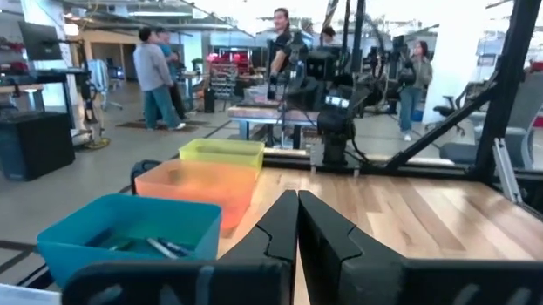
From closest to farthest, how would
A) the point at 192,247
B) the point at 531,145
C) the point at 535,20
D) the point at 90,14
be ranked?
1. the point at 192,247
2. the point at 535,20
3. the point at 531,145
4. the point at 90,14

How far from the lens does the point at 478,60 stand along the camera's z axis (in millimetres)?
3972

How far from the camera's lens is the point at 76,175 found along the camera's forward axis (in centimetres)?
292.4

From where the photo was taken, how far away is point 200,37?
15.917 feet

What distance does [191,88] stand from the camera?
4946 millimetres

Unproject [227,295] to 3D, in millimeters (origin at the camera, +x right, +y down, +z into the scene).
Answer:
(-6, 18, 35)

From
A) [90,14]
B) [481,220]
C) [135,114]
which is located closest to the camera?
[481,220]

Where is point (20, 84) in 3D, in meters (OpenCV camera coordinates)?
(-2.772, -0.756, 3.143)

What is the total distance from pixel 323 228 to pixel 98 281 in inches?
2.05

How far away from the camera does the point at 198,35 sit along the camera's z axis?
4852 mm

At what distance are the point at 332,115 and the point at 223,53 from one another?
4.553m

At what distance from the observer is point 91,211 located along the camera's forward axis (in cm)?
39.4

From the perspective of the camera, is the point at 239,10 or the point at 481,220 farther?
the point at 239,10

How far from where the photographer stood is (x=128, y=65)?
16.666ft

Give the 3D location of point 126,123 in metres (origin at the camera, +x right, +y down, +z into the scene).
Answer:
(-2.657, -0.537, 5.218)

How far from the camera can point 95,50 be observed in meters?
4.800

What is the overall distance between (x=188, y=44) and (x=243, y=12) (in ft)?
3.650

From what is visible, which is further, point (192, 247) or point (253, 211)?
point (253, 211)

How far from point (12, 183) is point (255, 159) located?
3.208 metres

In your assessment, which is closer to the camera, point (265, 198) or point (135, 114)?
point (265, 198)

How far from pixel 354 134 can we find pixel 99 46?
545.5 centimetres

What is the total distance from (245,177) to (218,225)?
168 mm

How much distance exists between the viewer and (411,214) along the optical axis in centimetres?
51.7
